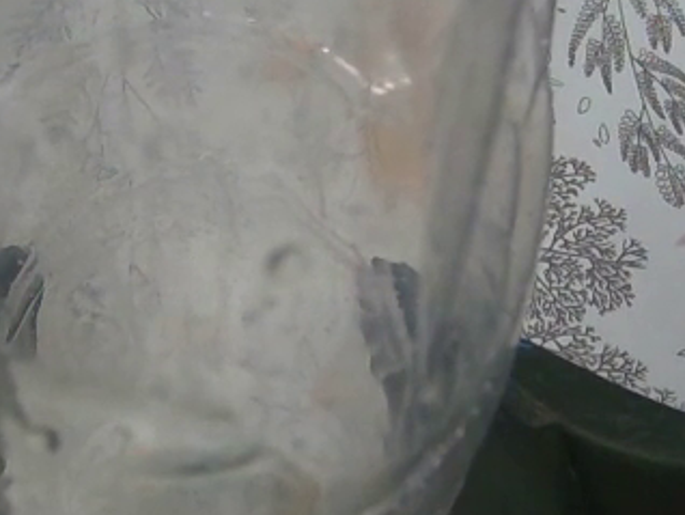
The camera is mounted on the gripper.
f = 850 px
| the point at 496,492 range from camera (centimetres) | 9.4 |
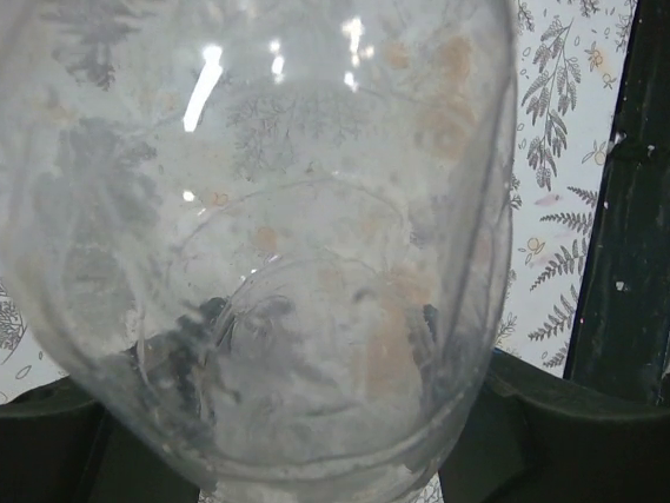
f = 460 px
| the point at 178,127 range from camera (centimetres) | 23.8 |
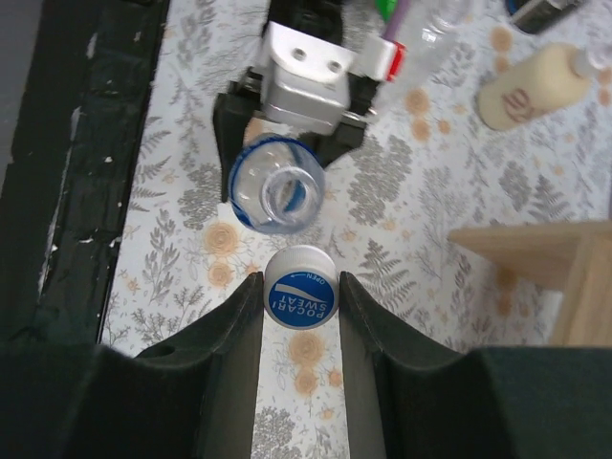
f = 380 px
| the point at 114,36 range from camera (centimetres) | 43.0 |
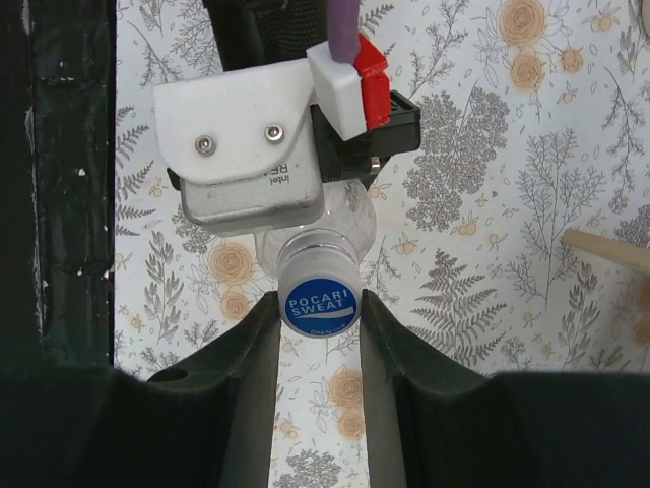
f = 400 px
| the point at 318,421 range from camera (centimetres) | 40.7 |
